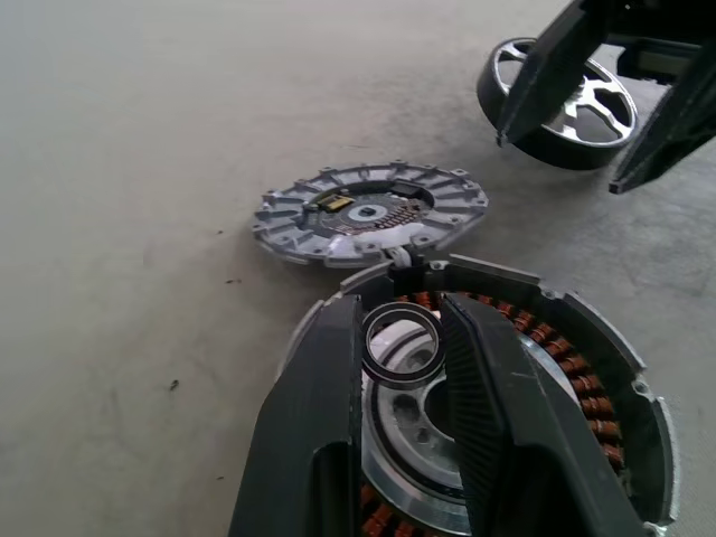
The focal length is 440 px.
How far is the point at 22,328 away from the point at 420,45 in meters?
0.299

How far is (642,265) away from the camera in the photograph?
6.26 inches

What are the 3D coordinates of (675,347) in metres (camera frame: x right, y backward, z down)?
(0.101, -0.134, 0.025)

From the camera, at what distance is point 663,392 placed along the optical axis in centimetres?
12.4

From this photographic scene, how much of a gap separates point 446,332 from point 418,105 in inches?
7.53

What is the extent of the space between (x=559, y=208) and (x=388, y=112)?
0.112m

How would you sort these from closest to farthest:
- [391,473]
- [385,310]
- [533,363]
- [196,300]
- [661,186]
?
[533,363], [391,473], [385,310], [196,300], [661,186]

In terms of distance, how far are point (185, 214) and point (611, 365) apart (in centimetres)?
16.5

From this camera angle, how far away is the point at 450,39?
326 mm

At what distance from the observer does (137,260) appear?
168 mm

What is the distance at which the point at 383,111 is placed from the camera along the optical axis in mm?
248

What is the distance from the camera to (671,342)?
0.443 ft

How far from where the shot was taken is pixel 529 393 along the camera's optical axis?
0.064m

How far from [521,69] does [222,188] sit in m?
0.133

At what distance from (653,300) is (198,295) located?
0.158 meters

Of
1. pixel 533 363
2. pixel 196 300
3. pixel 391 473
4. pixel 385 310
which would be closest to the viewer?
pixel 533 363

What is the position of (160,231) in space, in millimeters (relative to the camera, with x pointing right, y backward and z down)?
(-79, -179, -16)

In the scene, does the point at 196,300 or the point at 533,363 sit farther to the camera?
the point at 196,300

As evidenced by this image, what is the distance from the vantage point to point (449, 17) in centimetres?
36.1

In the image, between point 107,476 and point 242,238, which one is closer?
point 107,476

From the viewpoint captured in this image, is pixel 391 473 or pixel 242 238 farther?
pixel 242 238

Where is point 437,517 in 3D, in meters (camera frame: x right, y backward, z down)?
(0.018, -0.092, 0.053)

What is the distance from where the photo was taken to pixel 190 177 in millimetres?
206
